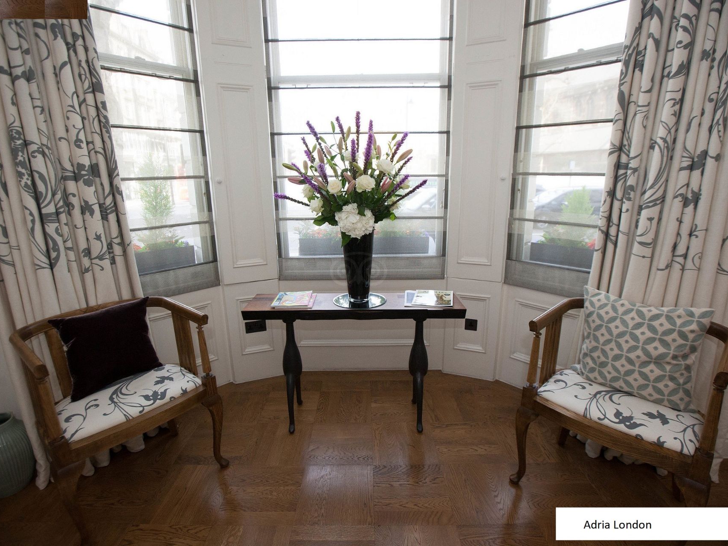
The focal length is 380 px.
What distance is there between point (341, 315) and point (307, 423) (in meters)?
0.74

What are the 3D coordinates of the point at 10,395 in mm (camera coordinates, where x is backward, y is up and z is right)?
(-1907, -621, -1788)

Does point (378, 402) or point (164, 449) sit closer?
point (164, 449)

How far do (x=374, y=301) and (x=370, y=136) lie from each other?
0.90m

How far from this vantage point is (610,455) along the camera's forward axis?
1988 mm

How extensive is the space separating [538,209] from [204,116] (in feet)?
7.07

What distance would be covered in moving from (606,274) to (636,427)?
76 cm

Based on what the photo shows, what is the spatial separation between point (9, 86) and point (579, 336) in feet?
9.60

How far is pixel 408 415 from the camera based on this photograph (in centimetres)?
235

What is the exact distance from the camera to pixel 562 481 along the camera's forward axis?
1843mm

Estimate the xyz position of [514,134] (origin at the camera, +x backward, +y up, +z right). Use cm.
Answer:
(-237, 86, 93)

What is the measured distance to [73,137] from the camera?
177cm

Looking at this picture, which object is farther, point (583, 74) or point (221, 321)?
point (221, 321)

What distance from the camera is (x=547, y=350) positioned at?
189 centimetres

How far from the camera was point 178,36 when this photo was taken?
2.28 metres

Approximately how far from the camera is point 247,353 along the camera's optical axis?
2.74m

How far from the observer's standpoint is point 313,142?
2525 millimetres

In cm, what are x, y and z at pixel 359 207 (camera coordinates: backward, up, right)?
(-194, 33, -2)

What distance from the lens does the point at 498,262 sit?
8.38ft

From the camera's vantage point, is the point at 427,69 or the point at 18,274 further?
the point at 427,69

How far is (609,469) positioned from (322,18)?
3.06m

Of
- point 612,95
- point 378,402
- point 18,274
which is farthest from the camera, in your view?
point 378,402

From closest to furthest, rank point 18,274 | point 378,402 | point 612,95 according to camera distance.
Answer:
point 18,274 < point 612,95 < point 378,402
